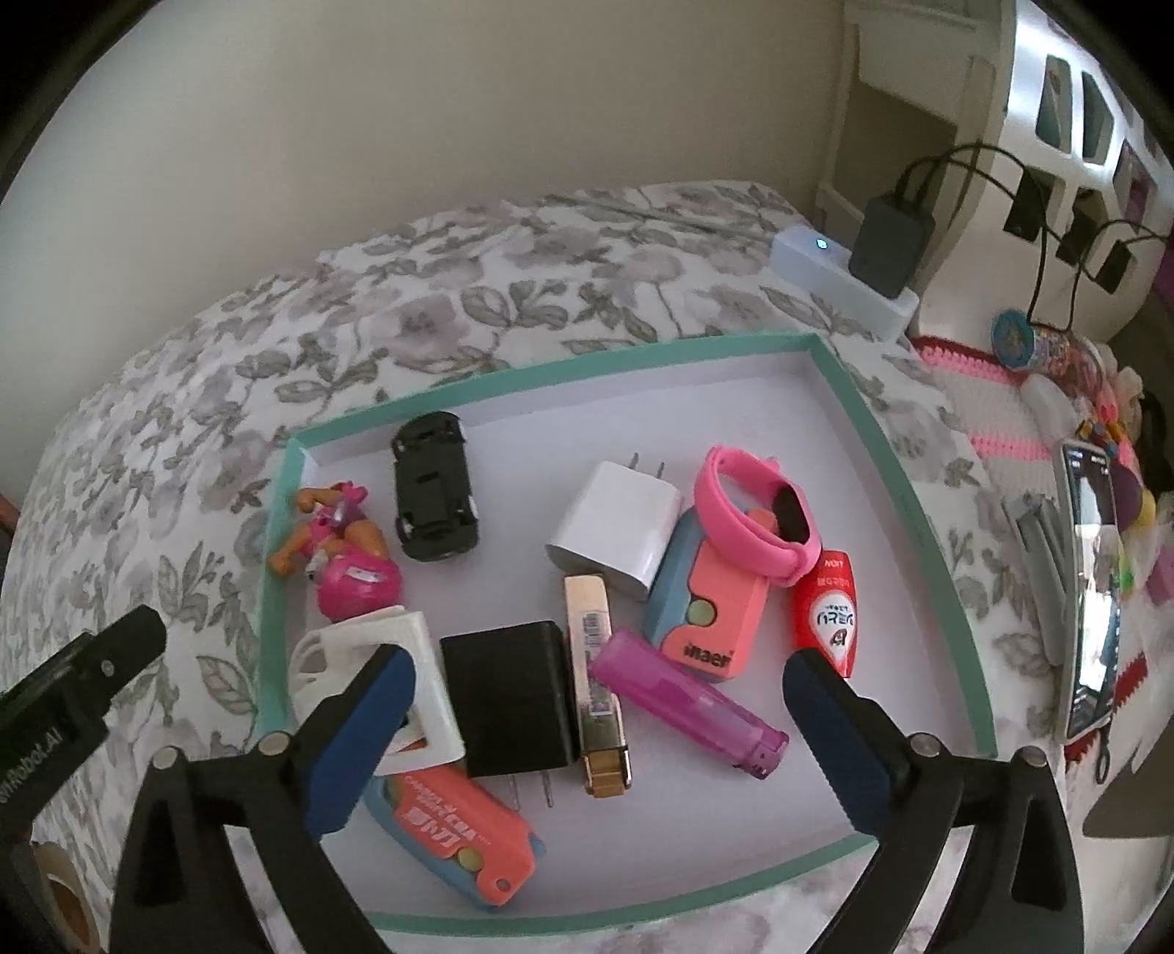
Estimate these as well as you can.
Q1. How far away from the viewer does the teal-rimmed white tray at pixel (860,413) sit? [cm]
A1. About 19.5 centimeters from the camera.

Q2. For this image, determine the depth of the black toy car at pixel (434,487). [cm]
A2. 18.3 centimeters from the camera.

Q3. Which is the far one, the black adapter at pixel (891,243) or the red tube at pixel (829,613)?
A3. The black adapter, it's more distant.

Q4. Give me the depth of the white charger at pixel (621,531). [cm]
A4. The depth is 16.9 centimeters.

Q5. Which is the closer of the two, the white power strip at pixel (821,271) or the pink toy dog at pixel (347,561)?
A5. The pink toy dog is closest.

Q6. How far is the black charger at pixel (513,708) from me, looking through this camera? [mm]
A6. The black charger at pixel (513,708) sits about 140 millimeters away.

